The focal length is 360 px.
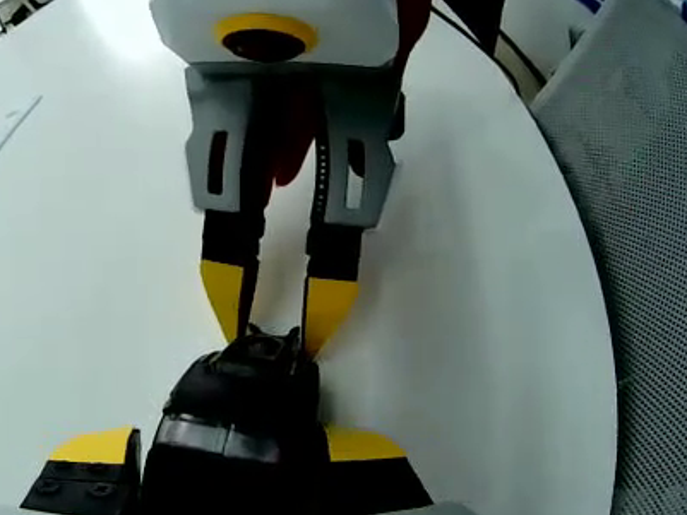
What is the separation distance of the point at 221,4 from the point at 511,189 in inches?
9.07

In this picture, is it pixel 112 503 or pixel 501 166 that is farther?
pixel 501 166

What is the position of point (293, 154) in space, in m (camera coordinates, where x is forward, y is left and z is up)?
(0.171, 0.023, 0.050)

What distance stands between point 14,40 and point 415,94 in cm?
97.3

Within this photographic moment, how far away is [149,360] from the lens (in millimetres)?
162

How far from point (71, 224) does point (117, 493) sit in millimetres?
219

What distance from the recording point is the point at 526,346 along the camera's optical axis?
0.183 meters

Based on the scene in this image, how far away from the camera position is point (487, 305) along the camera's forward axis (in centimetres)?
19.5

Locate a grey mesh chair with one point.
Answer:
(672, 296)

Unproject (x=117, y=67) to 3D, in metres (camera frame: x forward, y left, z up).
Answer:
(0.335, 0.259, 0.237)

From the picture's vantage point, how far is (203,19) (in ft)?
0.264

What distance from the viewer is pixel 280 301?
187 millimetres

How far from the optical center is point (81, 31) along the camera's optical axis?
444 millimetres

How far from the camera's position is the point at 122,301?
0.178m

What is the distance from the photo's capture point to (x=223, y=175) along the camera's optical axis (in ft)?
0.482

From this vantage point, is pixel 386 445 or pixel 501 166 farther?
pixel 501 166

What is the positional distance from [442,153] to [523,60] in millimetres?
2447

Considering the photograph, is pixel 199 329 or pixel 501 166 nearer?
pixel 199 329
